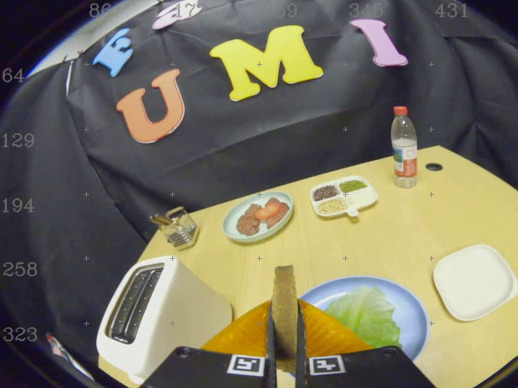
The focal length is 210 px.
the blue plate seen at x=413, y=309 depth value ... 0.167 m
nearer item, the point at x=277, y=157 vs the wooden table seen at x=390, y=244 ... The wooden table seen at x=390, y=244
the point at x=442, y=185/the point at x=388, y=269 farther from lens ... The point at x=442, y=185
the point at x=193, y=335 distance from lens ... 0.186 m
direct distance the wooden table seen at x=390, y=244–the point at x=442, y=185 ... 0.303 m
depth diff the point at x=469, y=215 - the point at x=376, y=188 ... -0.239 m
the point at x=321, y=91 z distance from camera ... 0.665 m
